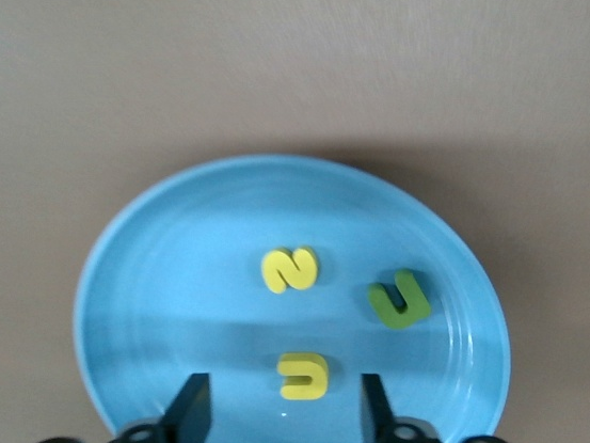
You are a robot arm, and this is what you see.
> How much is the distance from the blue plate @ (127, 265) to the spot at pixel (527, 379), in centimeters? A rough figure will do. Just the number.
20
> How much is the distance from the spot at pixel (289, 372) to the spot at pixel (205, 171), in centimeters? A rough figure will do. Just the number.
10
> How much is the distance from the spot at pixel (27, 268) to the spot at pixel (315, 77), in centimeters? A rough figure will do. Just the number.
18
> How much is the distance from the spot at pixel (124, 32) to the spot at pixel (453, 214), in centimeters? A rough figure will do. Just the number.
16
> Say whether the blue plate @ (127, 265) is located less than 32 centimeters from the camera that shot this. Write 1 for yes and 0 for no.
1
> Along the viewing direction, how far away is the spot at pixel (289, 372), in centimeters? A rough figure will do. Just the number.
20
